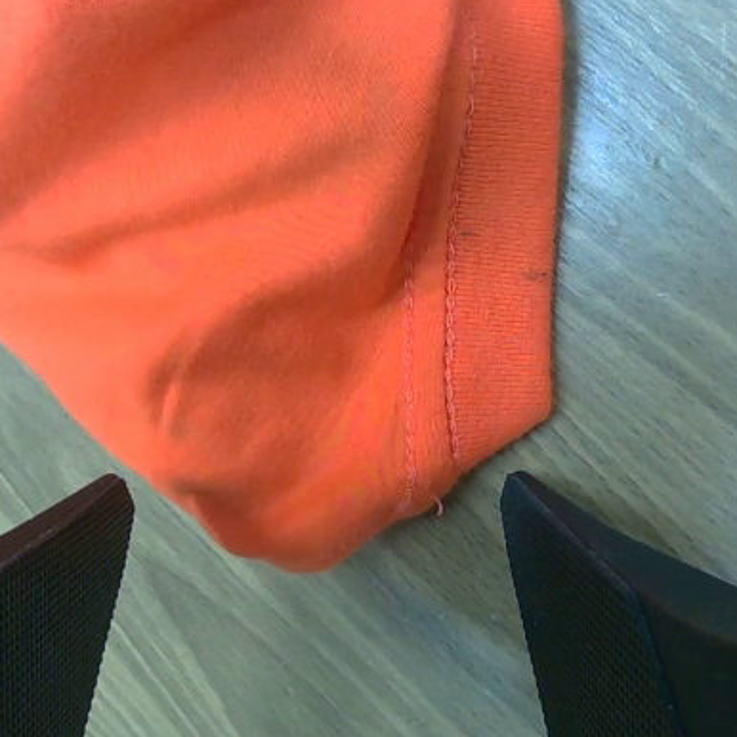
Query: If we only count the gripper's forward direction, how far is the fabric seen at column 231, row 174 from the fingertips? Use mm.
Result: Still 35 mm.
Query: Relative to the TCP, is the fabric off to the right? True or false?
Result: False
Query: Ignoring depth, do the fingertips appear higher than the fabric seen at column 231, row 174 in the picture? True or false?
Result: False.
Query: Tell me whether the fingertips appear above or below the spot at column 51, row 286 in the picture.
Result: The fingertips appear below the spot at column 51, row 286 in the picture.
